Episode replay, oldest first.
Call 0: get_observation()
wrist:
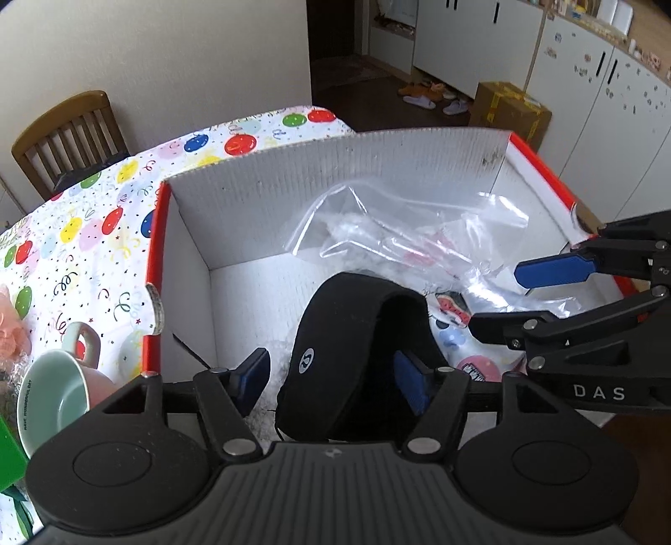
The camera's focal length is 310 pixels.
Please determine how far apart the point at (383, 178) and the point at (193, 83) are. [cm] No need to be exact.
102

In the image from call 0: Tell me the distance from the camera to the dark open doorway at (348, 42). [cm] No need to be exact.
233

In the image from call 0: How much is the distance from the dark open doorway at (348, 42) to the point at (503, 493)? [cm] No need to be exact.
322

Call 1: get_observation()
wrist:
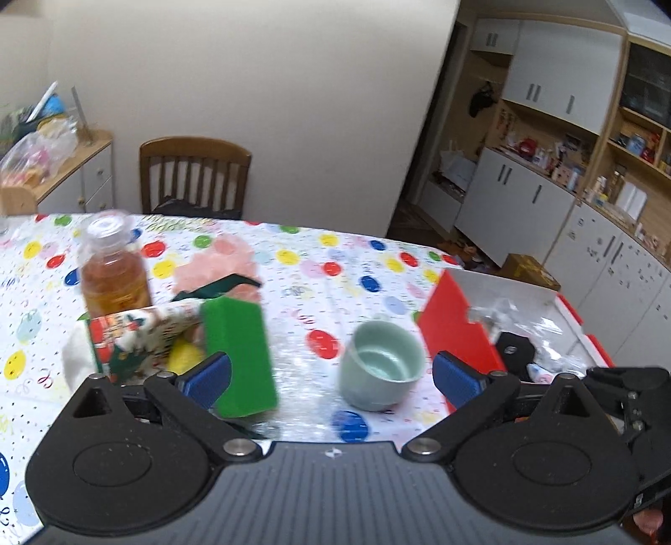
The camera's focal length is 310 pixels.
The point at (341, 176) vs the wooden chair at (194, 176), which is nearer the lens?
wooden chair at (194, 176)

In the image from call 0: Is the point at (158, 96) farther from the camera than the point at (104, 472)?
Yes.

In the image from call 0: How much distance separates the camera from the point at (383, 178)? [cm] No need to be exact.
24

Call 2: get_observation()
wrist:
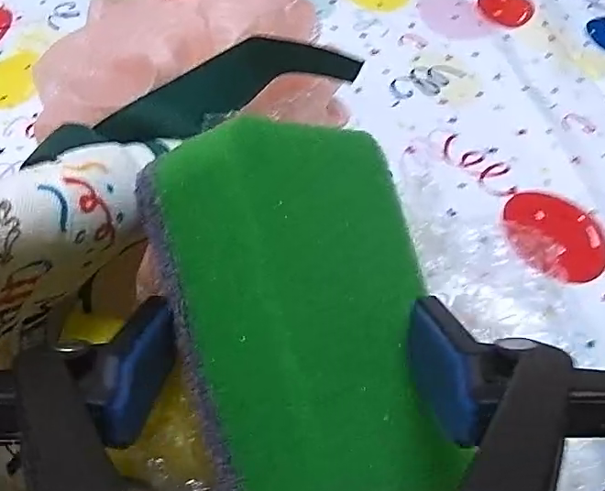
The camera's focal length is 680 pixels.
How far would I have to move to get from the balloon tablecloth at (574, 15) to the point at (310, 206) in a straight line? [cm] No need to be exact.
32

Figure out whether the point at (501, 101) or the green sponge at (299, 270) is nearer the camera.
green sponge at (299, 270)

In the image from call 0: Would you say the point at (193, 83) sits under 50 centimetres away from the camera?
No.

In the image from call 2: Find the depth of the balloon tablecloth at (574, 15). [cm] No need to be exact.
39

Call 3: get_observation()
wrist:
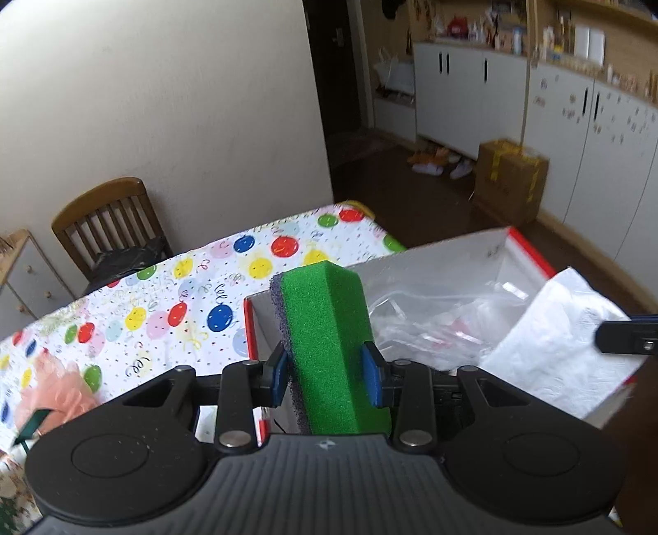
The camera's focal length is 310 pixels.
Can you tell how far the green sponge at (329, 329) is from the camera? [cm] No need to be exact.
12

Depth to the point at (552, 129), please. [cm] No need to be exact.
122

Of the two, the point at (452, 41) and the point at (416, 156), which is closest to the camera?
point at (452, 41)

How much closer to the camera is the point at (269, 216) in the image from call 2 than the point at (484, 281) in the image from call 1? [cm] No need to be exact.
32

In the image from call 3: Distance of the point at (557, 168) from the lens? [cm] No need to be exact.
131

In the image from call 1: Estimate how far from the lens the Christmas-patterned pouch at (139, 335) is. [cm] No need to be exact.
20

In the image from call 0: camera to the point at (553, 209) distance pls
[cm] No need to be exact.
19

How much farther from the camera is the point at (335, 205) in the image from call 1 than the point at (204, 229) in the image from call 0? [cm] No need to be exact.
118

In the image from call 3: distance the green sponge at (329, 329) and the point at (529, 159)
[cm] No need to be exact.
178

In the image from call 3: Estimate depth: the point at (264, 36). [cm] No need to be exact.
85

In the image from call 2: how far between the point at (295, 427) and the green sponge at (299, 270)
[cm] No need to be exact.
3

